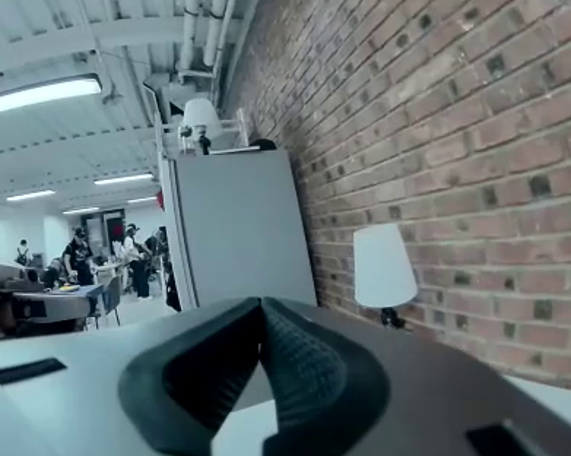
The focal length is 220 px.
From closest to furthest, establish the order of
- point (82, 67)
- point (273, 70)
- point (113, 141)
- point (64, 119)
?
1. point (273, 70)
2. point (82, 67)
3. point (64, 119)
4. point (113, 141)

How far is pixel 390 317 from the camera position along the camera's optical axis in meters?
0.56

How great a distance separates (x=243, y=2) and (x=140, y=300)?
4899 millimetres

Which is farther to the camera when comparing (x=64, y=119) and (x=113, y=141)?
(x=113, y=141)

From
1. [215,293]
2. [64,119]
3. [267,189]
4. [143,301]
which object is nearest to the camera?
[215,293]

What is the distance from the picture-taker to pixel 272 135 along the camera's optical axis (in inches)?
47.03

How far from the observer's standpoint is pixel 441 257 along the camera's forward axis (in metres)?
0.50

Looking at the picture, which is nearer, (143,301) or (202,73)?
(202,73)

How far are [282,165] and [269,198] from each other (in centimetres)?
15.9

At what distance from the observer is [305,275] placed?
96.5 cm

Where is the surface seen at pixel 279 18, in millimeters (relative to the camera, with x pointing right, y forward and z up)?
(1, 808, 1032)

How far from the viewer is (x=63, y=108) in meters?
1.59

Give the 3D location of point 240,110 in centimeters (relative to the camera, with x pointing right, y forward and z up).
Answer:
(-30.4, 136.4, 81.1)

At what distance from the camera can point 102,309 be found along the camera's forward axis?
6.580 ft

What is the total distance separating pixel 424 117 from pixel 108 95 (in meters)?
2.23

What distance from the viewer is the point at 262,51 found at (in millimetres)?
1057

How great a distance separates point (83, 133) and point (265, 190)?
10.839 ft

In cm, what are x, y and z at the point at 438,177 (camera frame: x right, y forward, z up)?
(36.1, 46.3, 10.5)

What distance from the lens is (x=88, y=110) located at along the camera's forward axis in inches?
70.89

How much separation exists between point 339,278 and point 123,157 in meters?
3.94

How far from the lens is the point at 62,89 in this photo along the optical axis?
1.00 meters

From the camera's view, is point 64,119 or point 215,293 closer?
point 215,293

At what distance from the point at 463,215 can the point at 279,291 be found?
2.273ft
